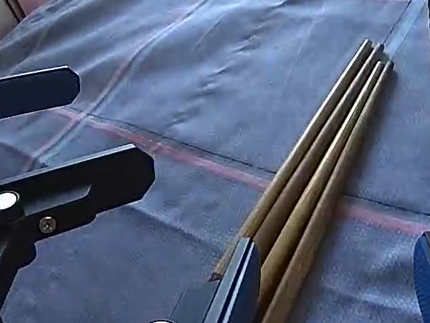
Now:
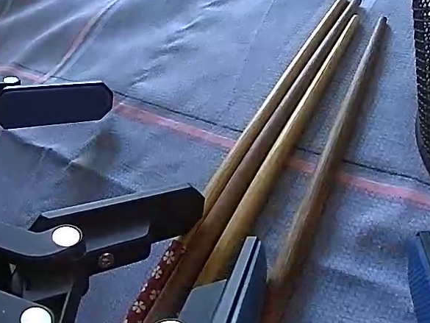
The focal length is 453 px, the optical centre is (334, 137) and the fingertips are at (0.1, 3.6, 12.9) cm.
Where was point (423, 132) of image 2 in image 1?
out of view
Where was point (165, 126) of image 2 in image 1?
[202, 166]
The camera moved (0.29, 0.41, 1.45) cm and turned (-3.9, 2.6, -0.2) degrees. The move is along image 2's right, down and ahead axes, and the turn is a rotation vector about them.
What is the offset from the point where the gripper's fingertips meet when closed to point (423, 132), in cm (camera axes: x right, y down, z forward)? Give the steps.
Match in image 1: out of view, so can't triangulate
Estimated depth ≈ 14.5 cm
Right of the camera = (x - centre x) * depth / focal length = (423 - 334) * 14.5 / 453 = 2.8 cm
Down from the camera = (y - centre y) * depth / focal length = (132 - 137) * 14.5 / 453 = -0.2 cm
From the fingertips = (right, down, depth) - fingertips = (2.8, -0.2, 14.5) - (0.1, 3.6, 12.9) = (2.7, -3.8, 1.6) cm
Between the fingers? no
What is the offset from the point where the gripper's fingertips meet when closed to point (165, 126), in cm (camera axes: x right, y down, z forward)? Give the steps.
Match in image 1: (202, 166)
Lens distortion: too large to triangulate
Estimated depth ≈ 18.3 cm
Right of the camera ≈ -7.2 cm
Down from the camera ≈ -0.5 cm
From the fingertips = (right, down, depth) - fingertips = (-7.2, -0.5, 18.3) - (0.1, 3.6, 12.9) = (-7.3, -4.1, 5.4) cm
Between the fingers? no
